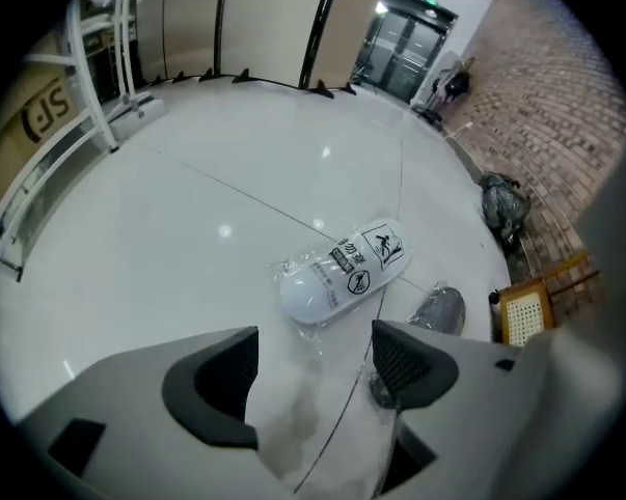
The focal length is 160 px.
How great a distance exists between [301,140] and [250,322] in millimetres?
555

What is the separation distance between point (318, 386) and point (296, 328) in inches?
3.97

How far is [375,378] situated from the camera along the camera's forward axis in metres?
0.218

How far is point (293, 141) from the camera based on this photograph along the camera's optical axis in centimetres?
46.3

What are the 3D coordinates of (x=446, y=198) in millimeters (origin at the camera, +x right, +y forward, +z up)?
(588, 545, 227)

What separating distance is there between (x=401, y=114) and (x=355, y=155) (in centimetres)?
162.0

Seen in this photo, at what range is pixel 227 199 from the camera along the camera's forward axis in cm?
30.5

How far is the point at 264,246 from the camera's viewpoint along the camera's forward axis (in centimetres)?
27.7

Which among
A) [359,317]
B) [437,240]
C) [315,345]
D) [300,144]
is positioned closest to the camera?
[315,345]

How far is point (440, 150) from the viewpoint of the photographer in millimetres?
980

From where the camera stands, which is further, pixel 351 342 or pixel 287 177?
pixel 287 177

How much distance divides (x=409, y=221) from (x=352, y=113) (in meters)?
0.890

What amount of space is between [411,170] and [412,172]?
0.051ft

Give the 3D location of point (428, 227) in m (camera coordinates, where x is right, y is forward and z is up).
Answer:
(0.348, 0.408, 0.068)

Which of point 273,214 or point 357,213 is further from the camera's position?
point 357,213

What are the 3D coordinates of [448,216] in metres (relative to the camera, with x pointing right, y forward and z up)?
(0.519, 0.479, 0.130)

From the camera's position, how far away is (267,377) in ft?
0.631

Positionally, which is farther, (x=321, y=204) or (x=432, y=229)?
(x=432, y=229)

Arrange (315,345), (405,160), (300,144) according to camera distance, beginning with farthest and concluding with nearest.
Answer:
(405,160), (300,144), (315,345)

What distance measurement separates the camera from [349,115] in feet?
2.489

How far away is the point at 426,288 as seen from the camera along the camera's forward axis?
31.0 cm

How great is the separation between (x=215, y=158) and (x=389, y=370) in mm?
532

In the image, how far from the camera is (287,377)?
198mm
